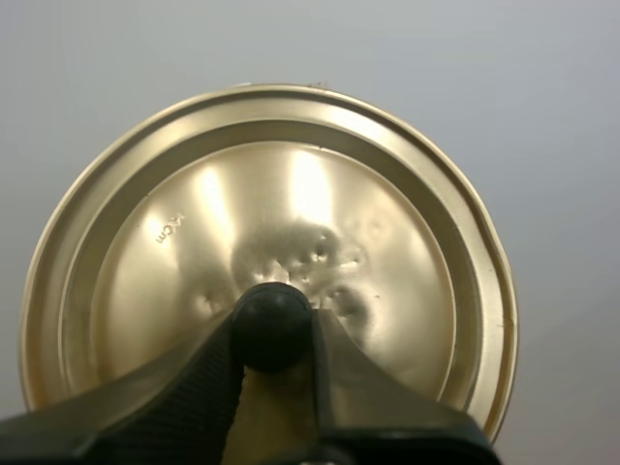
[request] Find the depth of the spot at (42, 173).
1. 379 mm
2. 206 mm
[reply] 1.
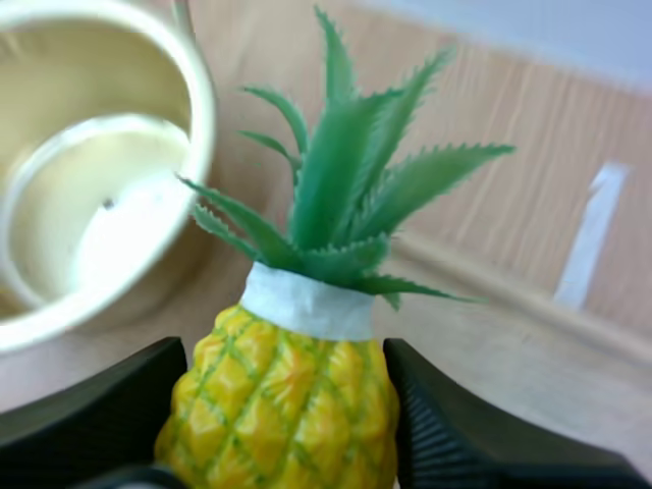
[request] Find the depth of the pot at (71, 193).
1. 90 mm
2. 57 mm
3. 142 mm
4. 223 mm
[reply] 4.
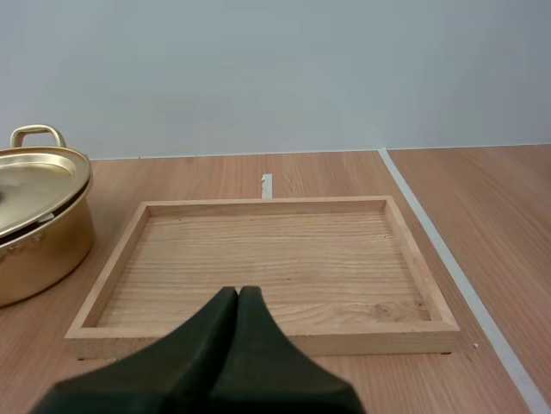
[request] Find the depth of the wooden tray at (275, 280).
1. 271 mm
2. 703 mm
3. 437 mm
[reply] 1.
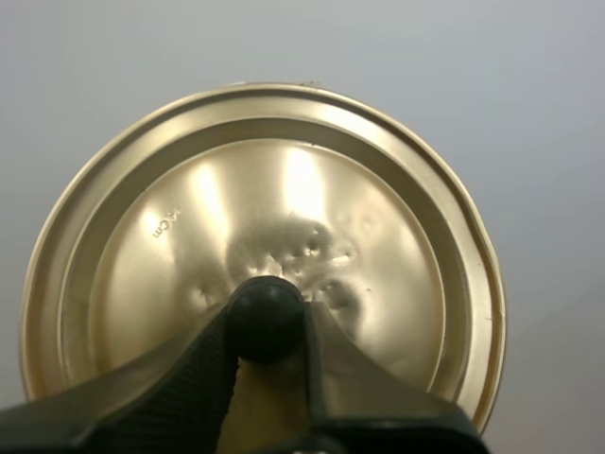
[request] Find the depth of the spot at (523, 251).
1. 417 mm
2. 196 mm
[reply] 1.
